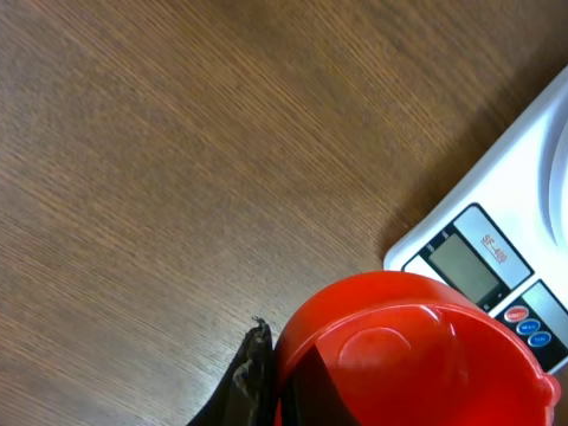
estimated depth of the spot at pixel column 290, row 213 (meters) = 0.205
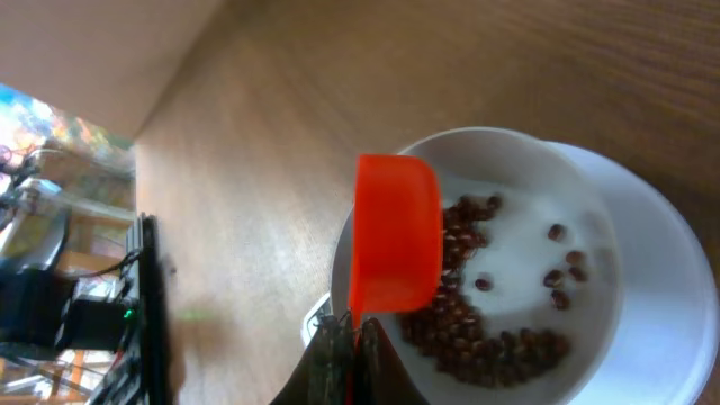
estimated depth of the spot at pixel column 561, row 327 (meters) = 0.146
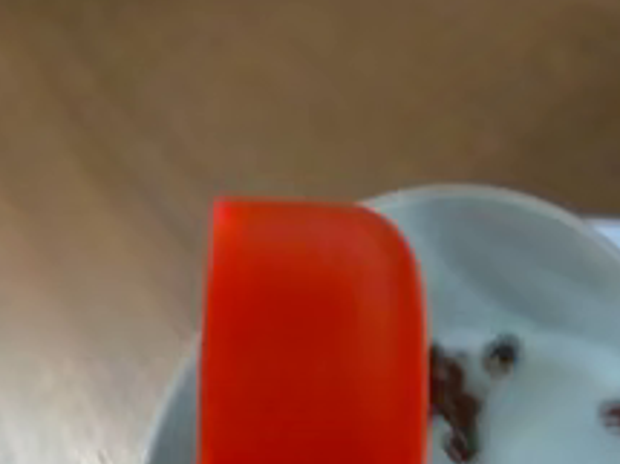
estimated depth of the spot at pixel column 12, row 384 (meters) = 0.411
